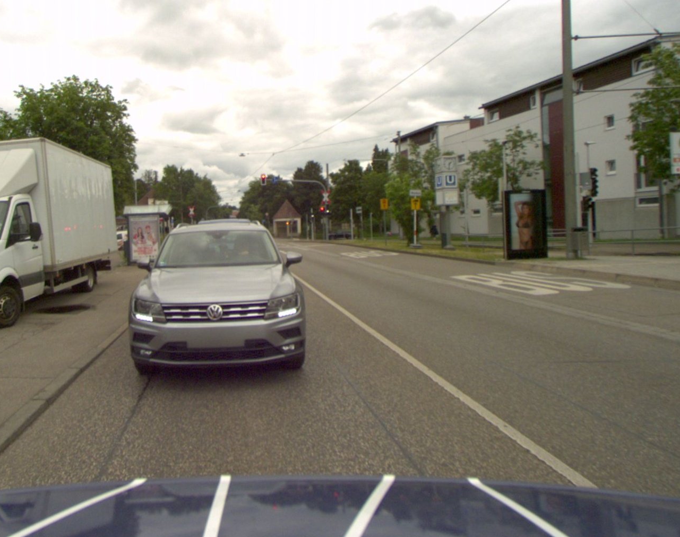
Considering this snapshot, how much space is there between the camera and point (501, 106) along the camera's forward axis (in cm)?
4141

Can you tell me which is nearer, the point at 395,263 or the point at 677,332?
the point at 677,332

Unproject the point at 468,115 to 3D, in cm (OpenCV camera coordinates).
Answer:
(1156, -1481, 4976)

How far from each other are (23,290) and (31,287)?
0.85 ft

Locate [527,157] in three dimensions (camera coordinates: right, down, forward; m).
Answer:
(13.03, -8.26, 39.38)

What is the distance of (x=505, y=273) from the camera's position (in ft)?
53.3

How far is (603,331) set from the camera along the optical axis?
861 cm

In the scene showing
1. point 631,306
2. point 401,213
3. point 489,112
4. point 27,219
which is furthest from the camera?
point 489,112

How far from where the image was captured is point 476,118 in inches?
1817

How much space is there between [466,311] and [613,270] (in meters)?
6.69

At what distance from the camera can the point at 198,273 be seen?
6.60 metres

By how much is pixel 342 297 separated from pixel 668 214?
85.5 ft

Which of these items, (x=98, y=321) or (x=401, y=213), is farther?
(x=401, y=213)

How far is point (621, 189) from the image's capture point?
3311 cm

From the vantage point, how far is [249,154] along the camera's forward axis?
41.4 metres

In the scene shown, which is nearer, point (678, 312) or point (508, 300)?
point (678, 312)

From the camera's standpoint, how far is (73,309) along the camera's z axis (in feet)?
31.4

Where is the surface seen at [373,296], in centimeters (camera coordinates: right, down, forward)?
(61, 63, 1175)

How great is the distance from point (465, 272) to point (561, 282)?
330 cm

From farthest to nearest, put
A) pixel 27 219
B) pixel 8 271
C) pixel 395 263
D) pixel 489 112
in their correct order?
1. pixel 489 112
2. pixel 395 263
3. pixel 27 219
4. pixel 8 271

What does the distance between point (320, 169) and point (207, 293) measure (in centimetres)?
7506

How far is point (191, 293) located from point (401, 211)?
23910 millimetres

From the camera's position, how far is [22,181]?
7.71 metres
